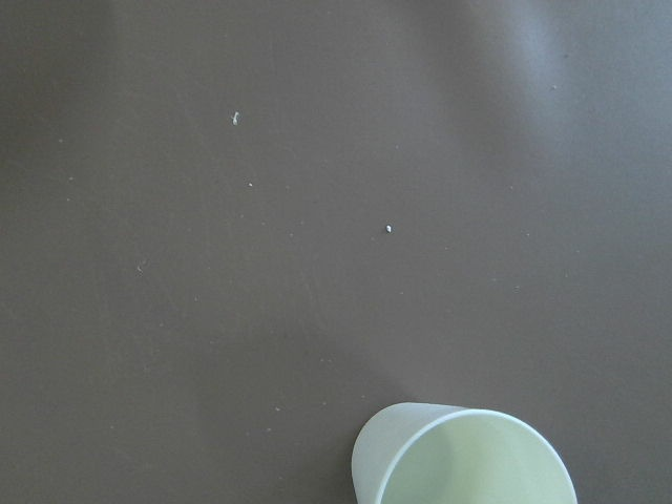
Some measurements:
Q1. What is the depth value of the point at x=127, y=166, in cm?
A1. 24.5 centimeters or so.

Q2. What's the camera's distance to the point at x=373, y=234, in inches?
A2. Around 10.4 inches.

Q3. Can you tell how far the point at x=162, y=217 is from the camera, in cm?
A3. The point at x=162, y=217 sits about 24.5 centimeters away.

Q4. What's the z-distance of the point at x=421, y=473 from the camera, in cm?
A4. Estimated at 24.6 centimeters.

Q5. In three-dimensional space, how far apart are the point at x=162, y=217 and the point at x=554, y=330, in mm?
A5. ~221 millimeters

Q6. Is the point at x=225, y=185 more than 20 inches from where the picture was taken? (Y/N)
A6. N

